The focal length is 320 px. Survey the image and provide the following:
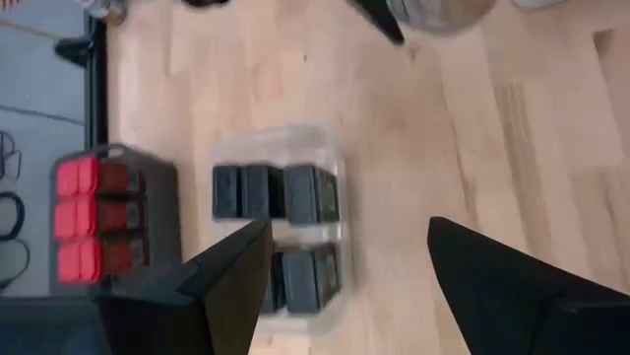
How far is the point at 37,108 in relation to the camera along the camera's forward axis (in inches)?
21.15

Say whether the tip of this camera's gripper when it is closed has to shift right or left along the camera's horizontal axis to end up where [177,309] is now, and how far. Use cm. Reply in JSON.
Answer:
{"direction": "left", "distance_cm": 3.4}

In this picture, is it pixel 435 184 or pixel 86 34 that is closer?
pixel 435 184

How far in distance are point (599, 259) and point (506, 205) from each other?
8.8cm

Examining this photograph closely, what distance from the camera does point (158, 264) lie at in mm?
383

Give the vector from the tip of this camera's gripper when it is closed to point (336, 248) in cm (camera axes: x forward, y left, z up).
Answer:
(25.2, -1.1, -5.8)

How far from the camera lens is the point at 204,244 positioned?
41.8cm

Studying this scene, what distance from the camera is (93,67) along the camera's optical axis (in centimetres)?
49.9

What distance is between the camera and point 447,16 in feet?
0.38

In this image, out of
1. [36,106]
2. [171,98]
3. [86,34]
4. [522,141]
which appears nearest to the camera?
[522,141]

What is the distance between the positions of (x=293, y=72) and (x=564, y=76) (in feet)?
0.96

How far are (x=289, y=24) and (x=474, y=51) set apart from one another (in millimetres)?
228

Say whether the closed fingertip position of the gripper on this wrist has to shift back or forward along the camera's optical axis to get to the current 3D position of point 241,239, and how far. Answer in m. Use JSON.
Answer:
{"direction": "back", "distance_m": 0.020}

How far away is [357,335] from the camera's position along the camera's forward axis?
0.34 metres

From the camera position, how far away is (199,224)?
424 millimetres

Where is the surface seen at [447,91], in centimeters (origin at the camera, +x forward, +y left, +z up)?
(34.4, -14.1, 9.7)

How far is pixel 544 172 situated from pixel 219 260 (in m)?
0.34

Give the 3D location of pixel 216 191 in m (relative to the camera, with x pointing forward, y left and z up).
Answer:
(0.320, 0.102, -0.011)

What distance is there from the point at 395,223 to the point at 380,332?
0.12 meters

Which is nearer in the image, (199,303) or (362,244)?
(199,303)

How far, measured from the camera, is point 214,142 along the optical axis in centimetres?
43.1

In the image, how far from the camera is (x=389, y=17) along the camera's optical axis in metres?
0.15

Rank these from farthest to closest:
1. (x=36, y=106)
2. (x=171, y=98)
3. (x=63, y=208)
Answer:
(x=36, y=106) → (x=171, y=98) → (x=63, y=208)

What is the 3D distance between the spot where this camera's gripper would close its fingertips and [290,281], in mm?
192

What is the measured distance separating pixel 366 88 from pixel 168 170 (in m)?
0.28

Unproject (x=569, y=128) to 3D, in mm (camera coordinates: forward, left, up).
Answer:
(305, -243, 51)

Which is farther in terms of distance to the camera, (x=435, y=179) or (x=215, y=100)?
(x=215, y=100)
